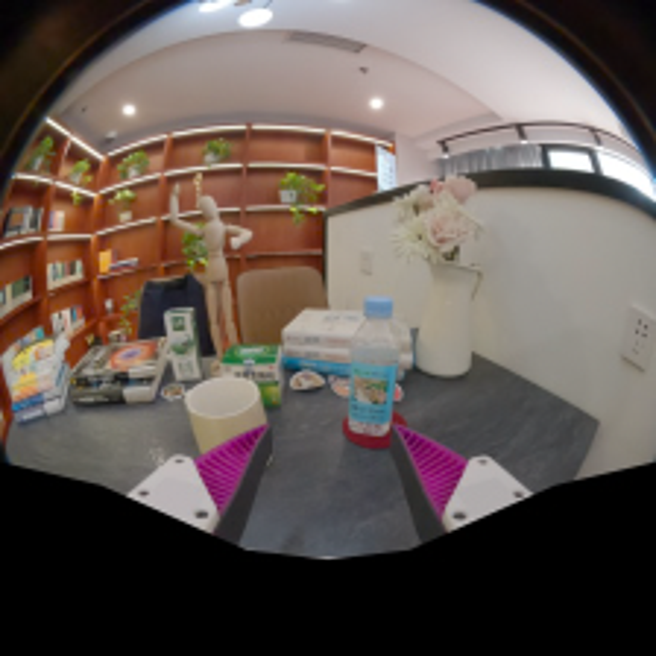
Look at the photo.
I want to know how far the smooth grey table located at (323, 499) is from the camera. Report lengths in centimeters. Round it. about 21 cm
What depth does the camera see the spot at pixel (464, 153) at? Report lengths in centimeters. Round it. about 198 cm
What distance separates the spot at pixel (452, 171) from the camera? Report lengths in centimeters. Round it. about 222 cm
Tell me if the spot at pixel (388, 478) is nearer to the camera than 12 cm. no
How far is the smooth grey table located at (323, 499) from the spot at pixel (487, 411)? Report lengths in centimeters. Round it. about 28 cm
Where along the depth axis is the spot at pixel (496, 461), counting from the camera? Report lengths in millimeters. about 226 mm
